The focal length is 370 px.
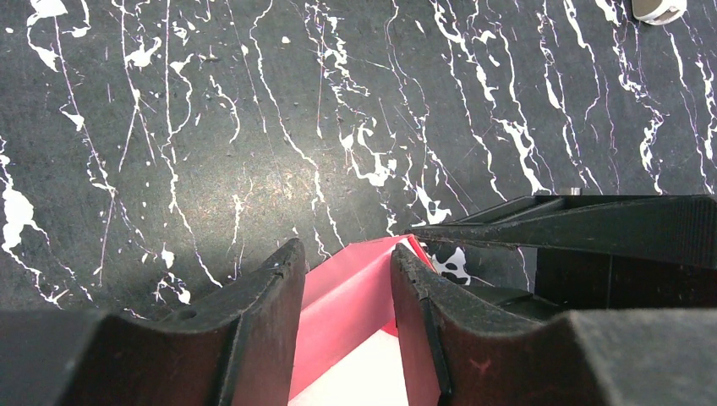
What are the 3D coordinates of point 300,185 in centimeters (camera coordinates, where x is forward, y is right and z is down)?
(22.1, -3.1, -1.3)

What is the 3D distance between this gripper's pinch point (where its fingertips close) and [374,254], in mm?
16

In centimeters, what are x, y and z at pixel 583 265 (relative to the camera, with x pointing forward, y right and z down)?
(17.0, 10.9, 2.7)

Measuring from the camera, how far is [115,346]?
0.036 meters

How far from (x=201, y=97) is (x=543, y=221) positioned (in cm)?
18.6

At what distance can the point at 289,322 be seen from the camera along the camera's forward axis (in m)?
0.112

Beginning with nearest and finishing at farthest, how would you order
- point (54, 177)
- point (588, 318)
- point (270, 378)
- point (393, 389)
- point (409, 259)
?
point (588, 318)
point (270, 378)
point (409, 259)
point (54, 177)
point (393, 389)

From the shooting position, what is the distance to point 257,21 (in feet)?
0.727

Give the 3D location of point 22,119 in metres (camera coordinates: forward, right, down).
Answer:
(0.175, -0.159, -0.042)

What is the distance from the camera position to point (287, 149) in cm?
22.0

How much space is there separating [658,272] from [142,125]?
24.4cm

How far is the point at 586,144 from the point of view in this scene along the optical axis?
0.317m

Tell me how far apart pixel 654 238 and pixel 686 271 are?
0.78 inches

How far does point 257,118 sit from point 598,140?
296mm

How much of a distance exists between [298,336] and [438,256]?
13.9 centimetres

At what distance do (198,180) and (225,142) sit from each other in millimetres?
26

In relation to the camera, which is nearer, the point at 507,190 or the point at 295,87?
the point at 295,87

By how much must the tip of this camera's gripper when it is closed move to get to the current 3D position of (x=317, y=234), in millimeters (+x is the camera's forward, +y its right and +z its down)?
(72, -18, -1)

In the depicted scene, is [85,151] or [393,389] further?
[393,389]

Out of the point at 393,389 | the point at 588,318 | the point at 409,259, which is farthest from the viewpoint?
the point at 393,389

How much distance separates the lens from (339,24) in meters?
0.242

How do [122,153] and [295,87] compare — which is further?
[295,87]

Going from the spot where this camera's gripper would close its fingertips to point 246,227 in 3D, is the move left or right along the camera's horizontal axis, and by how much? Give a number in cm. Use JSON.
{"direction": "left", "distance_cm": 5.7}

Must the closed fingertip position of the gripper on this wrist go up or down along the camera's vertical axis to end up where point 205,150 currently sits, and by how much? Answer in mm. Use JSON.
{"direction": "up", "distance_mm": 49}

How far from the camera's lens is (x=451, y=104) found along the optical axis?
26.8 cm

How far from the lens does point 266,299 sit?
87mm

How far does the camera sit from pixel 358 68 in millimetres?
244
